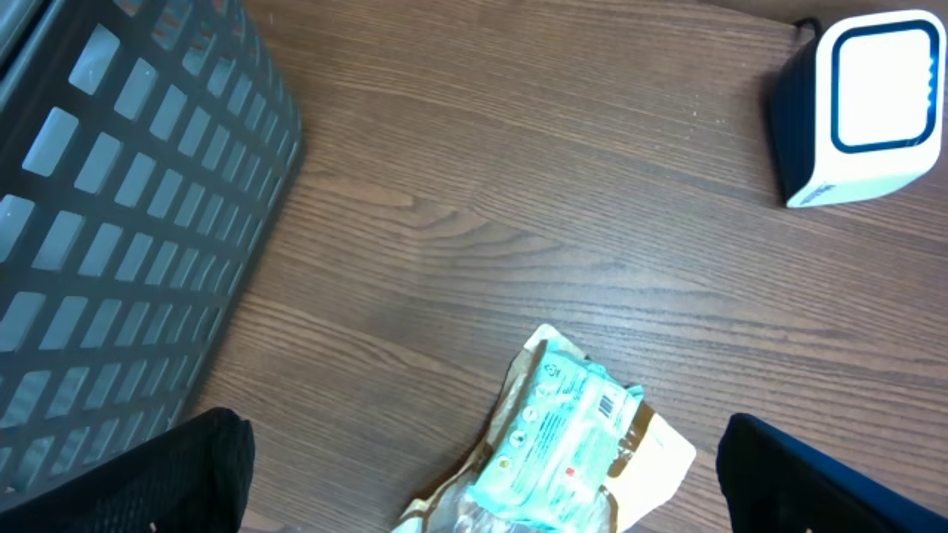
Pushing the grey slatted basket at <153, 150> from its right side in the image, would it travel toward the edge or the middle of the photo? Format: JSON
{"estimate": "the edge"}
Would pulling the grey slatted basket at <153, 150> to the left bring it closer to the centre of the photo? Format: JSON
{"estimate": "no"}
